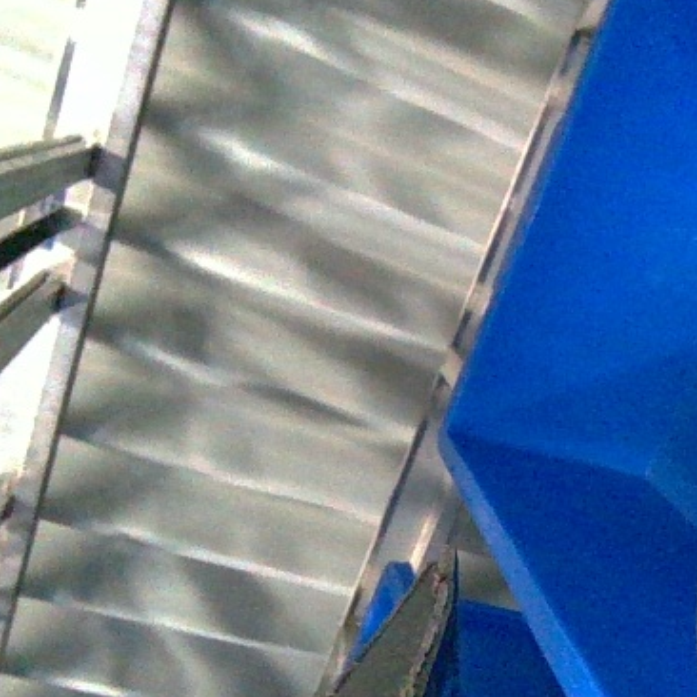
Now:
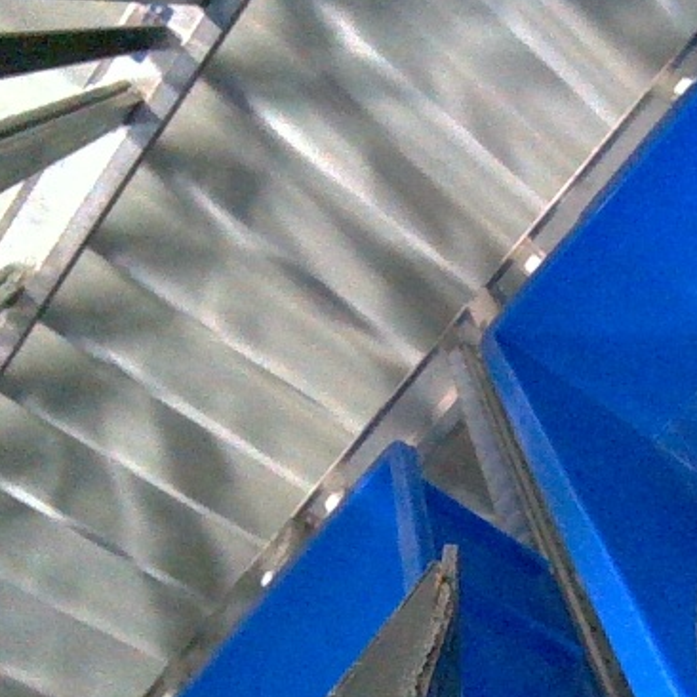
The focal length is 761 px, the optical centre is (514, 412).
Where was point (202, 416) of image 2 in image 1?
[226, 557]
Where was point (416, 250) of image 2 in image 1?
[374, 332]
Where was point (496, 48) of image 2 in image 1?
[385, 115]
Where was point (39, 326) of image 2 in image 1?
[42, 525]
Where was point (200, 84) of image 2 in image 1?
[116, 247]
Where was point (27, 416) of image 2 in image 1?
[60, 610]
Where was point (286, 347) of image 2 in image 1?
[283, 465]
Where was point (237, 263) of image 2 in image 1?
[211, 401]
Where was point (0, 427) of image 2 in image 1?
[39, 629]
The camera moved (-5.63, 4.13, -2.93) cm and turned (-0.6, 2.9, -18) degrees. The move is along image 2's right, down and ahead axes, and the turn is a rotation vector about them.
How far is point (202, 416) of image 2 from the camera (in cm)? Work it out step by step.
In image 1: (226, 557)
Lens distortion: small
Without the rotation = (226, 557) rotated by (0.6, -2.9, 18) degrees = (152, 448)
Shift in x = 152 - 202 = -50 px
Pixels from centre = 152 - 514 = -362 px
Depth = (focal length · move right - pixels from centre · move ahead) / shift = (761 · (-5.63) - (-362) · (-2.93)) / (-50) = (-4284.43 - 1060.66) / (-50) = -5345.09 / (-50) = 106.9 cm
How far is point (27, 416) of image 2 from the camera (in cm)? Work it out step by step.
In image 1: (60, 610)
Lens distortion: small
Without the rotation = (60, 610) rotated by (0.6, -2.9, 18) degrees = (-32, 447)
Shift in x = -32 - 27 = -59 px
Pixels from centre = -32 - 514 = -546 px
Depth = (focal length · move right - pixels from centre · move ahead) / shift = (761 · (-5.63) - (-546) · (-2.93)) / (-59) = (-4284.43 - 1599.78) / (-59) = -5884.21 / (-59) = 99.7 cm
